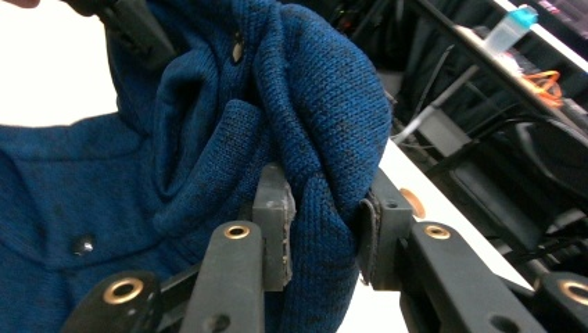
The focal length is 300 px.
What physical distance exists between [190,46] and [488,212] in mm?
1232

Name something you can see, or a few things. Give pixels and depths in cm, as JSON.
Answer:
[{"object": "bottle", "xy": [508, 28], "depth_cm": 97.6}, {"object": "small dark button", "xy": [85, 246], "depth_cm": 17.6}, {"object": "knit", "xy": [326, 229], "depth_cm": 8.5}]

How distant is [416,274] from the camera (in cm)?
6.7

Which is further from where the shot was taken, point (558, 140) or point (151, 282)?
point (558, 140)

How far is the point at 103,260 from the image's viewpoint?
0.575 ft

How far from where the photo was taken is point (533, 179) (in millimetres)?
1033

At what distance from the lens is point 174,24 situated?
0.137 m

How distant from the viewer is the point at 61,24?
286 mm

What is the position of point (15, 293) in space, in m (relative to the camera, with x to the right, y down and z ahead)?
(-0.141, 0.064, 0.152)

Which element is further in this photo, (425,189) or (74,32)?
(425,189)

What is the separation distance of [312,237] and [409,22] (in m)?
2.112

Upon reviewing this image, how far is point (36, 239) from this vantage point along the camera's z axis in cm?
16.9

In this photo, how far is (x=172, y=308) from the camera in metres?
0.065

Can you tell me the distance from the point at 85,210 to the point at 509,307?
21.5 centimetres

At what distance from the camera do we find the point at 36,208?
0.177 m

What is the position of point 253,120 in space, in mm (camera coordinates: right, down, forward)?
(-16, -19, 124)

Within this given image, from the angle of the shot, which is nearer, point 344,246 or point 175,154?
point 344,246
